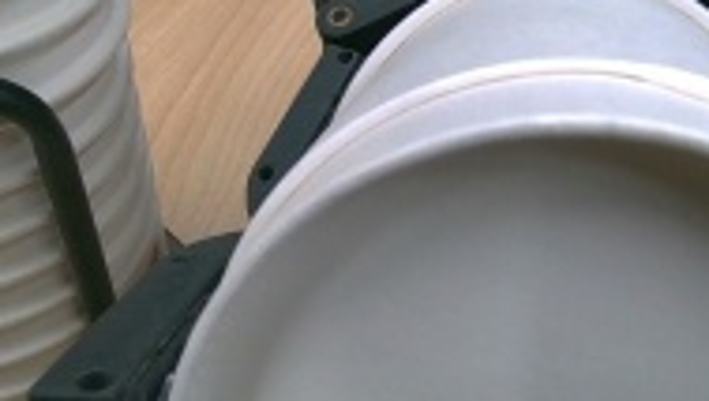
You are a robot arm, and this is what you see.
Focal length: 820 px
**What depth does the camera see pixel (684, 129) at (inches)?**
2.3 in

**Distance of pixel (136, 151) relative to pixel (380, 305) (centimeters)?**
13.7 cm

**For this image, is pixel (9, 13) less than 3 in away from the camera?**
no

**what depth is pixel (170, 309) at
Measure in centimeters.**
8.4 cm

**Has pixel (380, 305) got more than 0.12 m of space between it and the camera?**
no

